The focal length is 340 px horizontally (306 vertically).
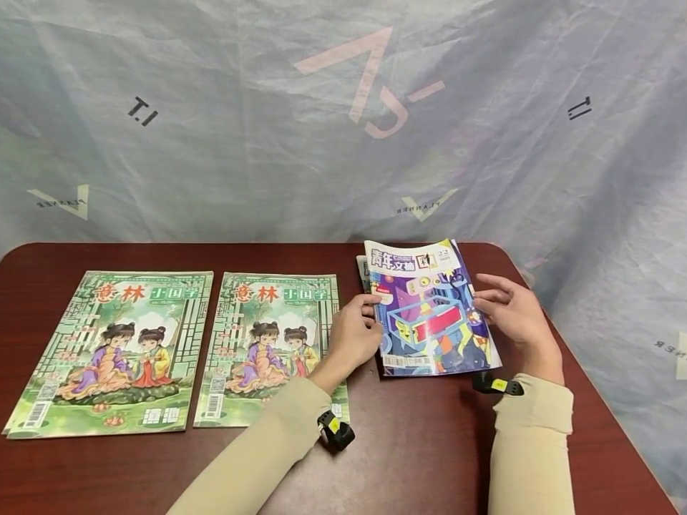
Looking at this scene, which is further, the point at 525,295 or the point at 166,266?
the point at 166,266

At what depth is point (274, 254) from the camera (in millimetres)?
677

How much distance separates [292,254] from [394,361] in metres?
0.302

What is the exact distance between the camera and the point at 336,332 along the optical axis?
1.550 ft

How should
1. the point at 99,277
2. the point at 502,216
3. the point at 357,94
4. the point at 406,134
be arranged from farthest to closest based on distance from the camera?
the point at 502,216, the point at 99,277, the point at 406,134, the point at 357,94

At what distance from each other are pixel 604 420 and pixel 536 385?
192mm

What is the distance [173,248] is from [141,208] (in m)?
0.124

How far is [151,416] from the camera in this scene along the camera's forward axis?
428 millimetres

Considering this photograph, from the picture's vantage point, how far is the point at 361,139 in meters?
0.486

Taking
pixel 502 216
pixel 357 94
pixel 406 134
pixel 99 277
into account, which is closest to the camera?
pixel 357 94

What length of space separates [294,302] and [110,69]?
17.10 inches

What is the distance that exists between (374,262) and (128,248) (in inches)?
18.75

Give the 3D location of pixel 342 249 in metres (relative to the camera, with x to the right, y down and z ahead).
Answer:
(-0.003, -0.019, 0.713)

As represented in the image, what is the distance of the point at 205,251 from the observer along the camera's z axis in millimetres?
654

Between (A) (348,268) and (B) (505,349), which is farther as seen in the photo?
(A) (348,268)

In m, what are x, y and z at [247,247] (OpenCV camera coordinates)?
(-0.198, -0.022, 0.684)

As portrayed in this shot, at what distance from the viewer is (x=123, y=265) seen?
23.49 inches

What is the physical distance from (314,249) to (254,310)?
203mm

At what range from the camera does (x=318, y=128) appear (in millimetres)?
453

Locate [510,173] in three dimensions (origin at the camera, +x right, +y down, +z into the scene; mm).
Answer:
(299, -169, 638)

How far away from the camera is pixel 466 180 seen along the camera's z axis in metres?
0.632

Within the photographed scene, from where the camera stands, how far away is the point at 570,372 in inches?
22.65

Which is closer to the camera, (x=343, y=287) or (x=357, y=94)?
(x=357, y=94)
